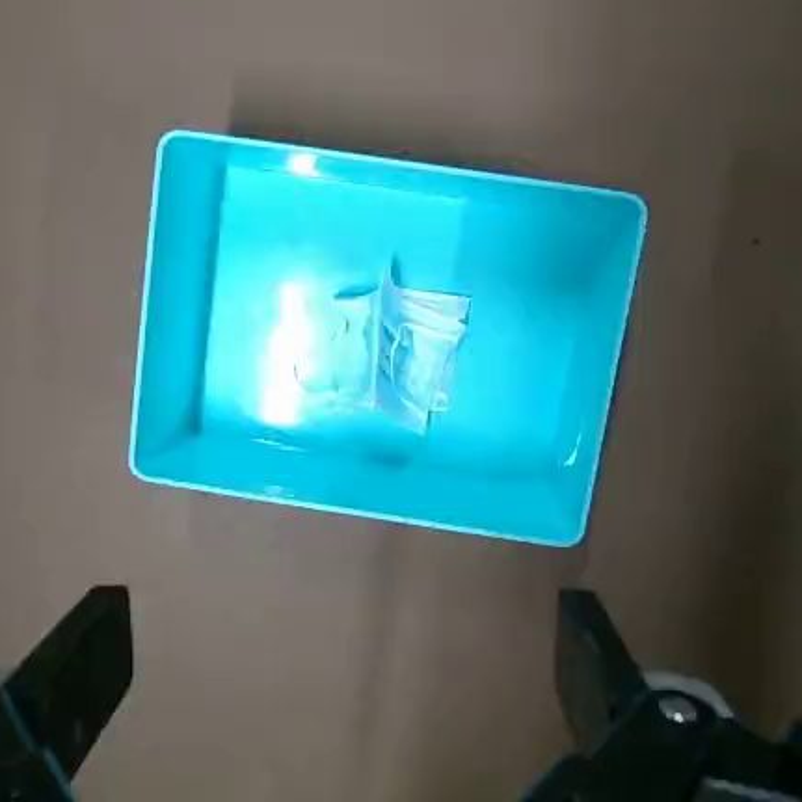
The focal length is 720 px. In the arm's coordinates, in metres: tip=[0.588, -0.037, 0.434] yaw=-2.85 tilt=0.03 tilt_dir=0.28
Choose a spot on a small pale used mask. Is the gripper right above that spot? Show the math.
Small pale used mask: pixel (391, 347)
Spot straight below the gripper: (403, 361)
Error right in the image ≈ -0.010 m
Error up in the image ≈ 0.012 m
Image right, in the arm's axes = (cos(yaw), sin(yaw)) = (cos(-2.85), sin(-2.85)) = (-0.958, -0.287)
Image up, in the arm's axes = (-sin(yaw), cos(yaw)) = (0.287, -0.958)
Move = error right * image right + error up * image up = -0.010 * (-0.958, -0.287) + 0.012 * (0.287, -0.958) = (0.013, -0.009) m
Target = tip + move = (0.588, -0.037) + (0.013, -0.009) = (0.601, -0.046) m
Length of the move = sqrt(0.013^2 + (-0.009)^2) = 0.016 m
Lined up (within 0.02 m)? 0.016 < 0.02, so yes
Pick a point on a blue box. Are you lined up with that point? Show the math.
Blue box: pixel (367, 495)
Spot straight below the gripper: (403, 361)
Error right in the image ≈ -0.025 m
Error up in the image ≈ -0.091 m
Image right, in the arm's axes = (cos(yaw), sin(yaw)) = (cos(-2.85), sin(-2.85)) = (-0.958, -0.287)
Image up, in the arm's axes = (-sin(yaw), cos(yaw)) = (0.287, -0.958)
Move = error right * image right + error up * image up = -0.025 * (-0.958, -0.287) + (-0.091) * (0.287, -0.958) = (-0.002, 0.094) m
Target = tip + move = (0.588, -0.037) + (-0.002, 0.094) = (0.586, 0.057) m
Length of the move = sqrt((-0.002)^2 + 0.094^2) = 0.094 m
Lined up (within 0.02 m)? 0.094 >= 0.02, so no
